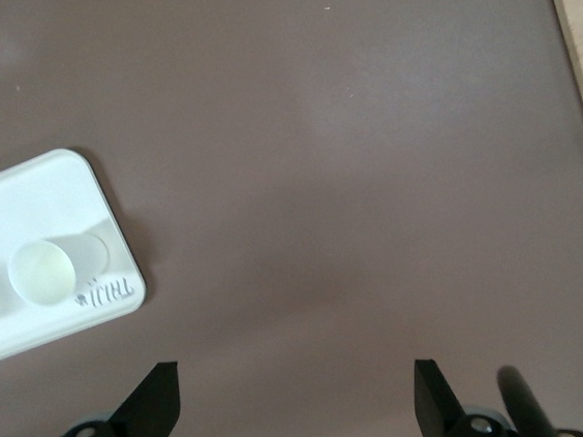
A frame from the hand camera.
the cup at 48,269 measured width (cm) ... 7.0
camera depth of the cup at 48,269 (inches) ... 17.7
